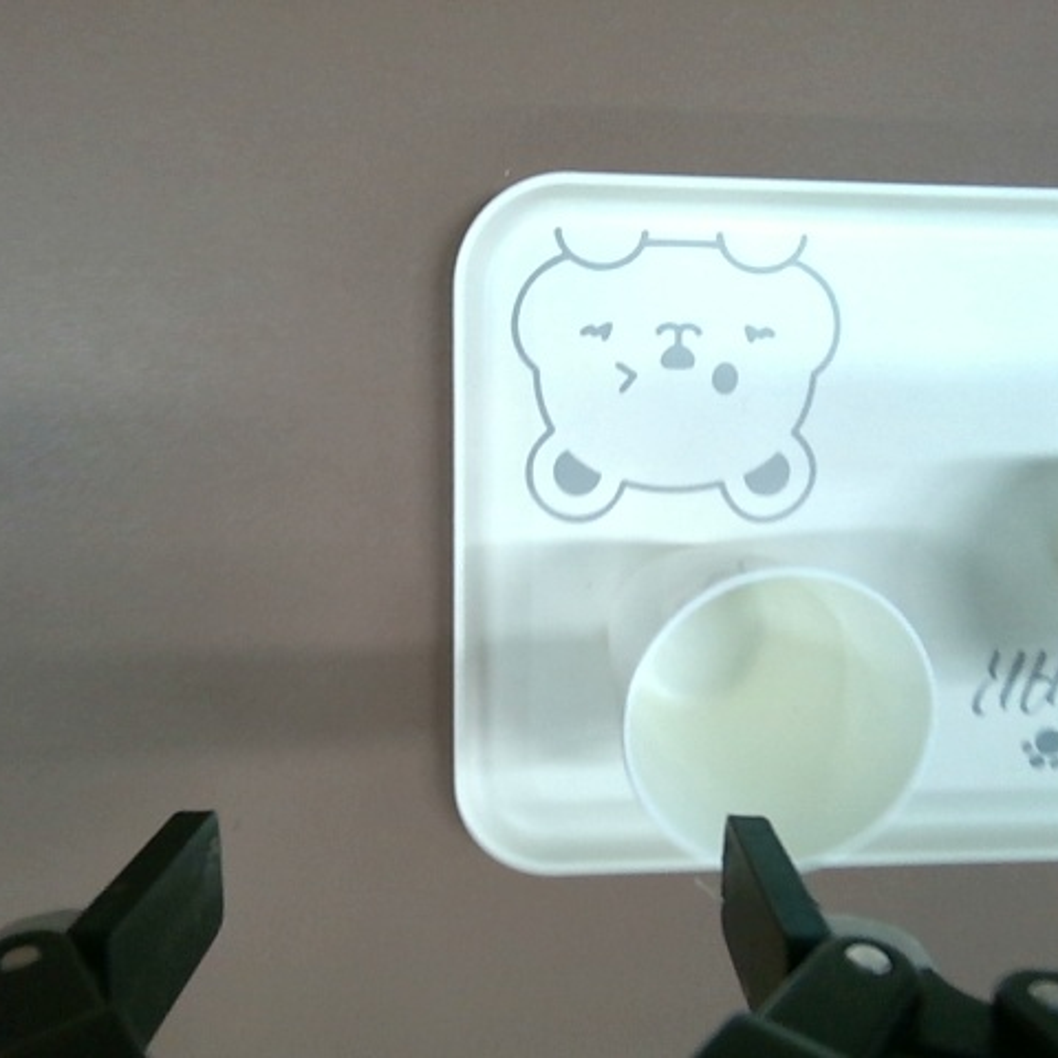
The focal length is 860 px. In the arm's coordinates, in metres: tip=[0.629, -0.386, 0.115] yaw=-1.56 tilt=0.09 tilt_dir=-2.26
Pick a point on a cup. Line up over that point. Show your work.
Cup: at (779, 682)
Going straight down, the gripper lands at: (470, 680)
Gap right in the image ≈ 0.104 m
Gap up in the image ≈ -0.005 m
Image right, in the arm's axes = (cos(yaw), sin(yaw)) = (cos(-1.56), sin(-1.56)) = (0.011, -1.000)
Image up, in the arm's axes = (-sin(yaw), cos(yaw)) = (1.000, 0.011)
Move = gap right × image right + gap up × image up = 0.104 × (0.011, -1.000) + (-0.005) × (1.000, 0.011) = (-0.004, -0.104) m
Goal = tip + move = (0.629, -0.386) + (-0.004, -0.104) = (0.625, -0.490) m
Length of the move = √((-0.004)² + (-0.104)²) = 0.104 m
Lined up before moving (within 0.02 m)? 0.104 ≥ 0.02, so no
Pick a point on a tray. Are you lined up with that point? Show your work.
Tray: at (911, 369)
Going straight down, the gripper lands at: (470, 680)
Gap right in the image ≈ 0.144 m
Gap up in the image ≈ 0.097 m
Image right, in the arm's axes = (cos(yaw), sin(yaw)) = (cos(-1.56), sin(-1.56)) = (0.011, -1.000)
Image up, in the arm's axes = (-sin(yaw), cos(yaw)) = (1.000, 0.011)
Move = gap right × image right + gap up × image up = 0.144 × (0.011, -1.000) + 0.097 × (1.000, 0.011) = (0.099, -0.143) m
Goal = tip + move = (0.629, -0.386) + (0.099, -0.143) = (0.728, -0.529) m
Length of the move = √(0.099² + (-0.143)²) = 0.174 m
Lined up (within 0.02 m)? 0.174 ≥ 0.02, so no
